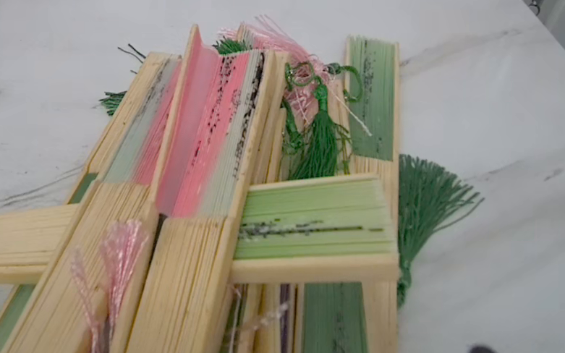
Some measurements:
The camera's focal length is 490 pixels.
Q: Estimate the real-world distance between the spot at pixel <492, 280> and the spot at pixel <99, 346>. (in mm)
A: 179 mm
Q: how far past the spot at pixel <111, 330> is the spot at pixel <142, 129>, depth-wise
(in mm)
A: 77 mm
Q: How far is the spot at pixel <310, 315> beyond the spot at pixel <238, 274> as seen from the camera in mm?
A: 28 mm
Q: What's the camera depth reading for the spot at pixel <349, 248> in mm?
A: 174 mm
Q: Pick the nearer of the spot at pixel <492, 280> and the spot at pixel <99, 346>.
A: the spot at pixel <99, 346>
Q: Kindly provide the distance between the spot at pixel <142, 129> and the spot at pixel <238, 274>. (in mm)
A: 90 mm
